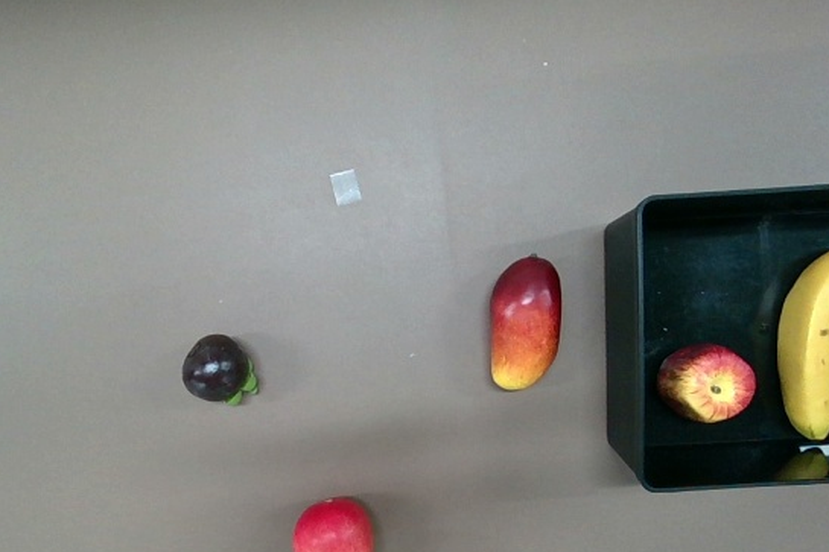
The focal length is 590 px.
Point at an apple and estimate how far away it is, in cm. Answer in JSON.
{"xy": [705, 383], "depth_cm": 50.6}
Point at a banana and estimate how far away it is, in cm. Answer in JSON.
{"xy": [814, 342], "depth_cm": 52.4}
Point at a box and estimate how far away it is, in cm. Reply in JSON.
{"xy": [622, 353], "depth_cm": 51.5}
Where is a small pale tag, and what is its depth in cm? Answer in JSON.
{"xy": [346, 187], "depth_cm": 55.4}
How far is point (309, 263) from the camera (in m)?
0.56
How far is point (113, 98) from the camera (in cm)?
55.2
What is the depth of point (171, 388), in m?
0.58
